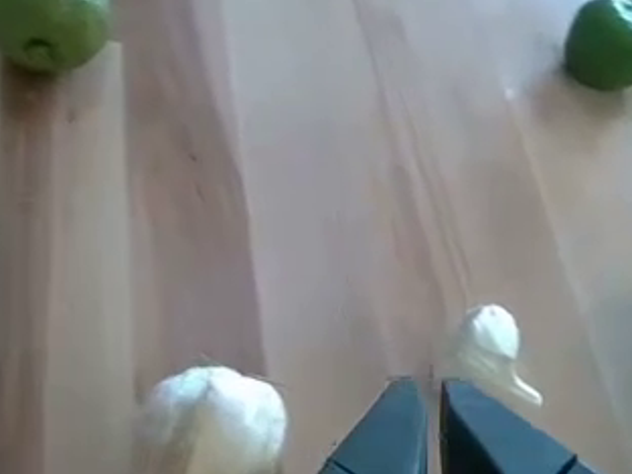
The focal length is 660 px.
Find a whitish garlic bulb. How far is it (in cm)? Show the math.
Position in the image: (213, 440)
Endpoints: (134, 452), (284, 452)
Apparent span = 284 - 134 = 150 px
Actual span ≈ 4.1 cm
Depth = focal length * actual span / apparent span = 660 * 4.1 / 150 = 18.0 cm
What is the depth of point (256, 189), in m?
0.260
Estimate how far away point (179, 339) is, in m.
0.225
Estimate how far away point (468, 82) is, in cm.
32.2
